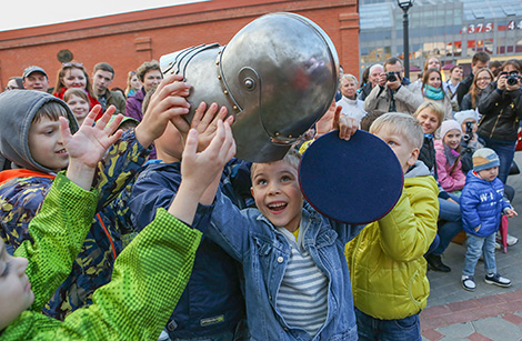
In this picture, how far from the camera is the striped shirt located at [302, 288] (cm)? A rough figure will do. 109 cm.
